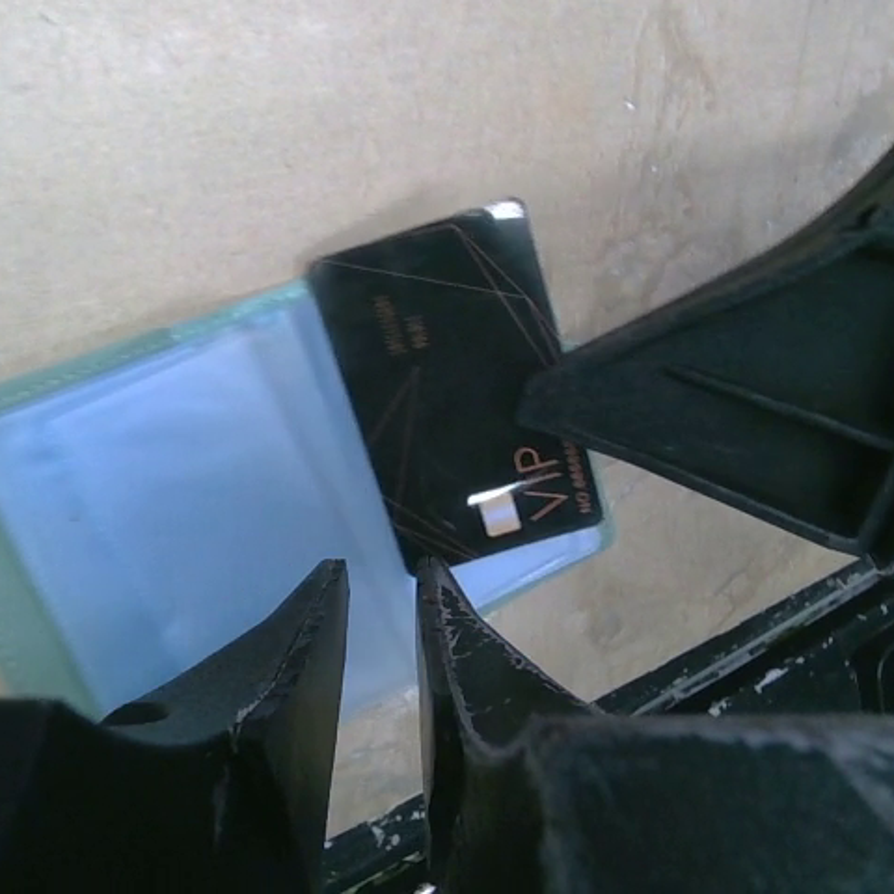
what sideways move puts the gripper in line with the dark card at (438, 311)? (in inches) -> Right by 0.5 in
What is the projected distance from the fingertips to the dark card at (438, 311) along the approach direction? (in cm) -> 6.4 cm
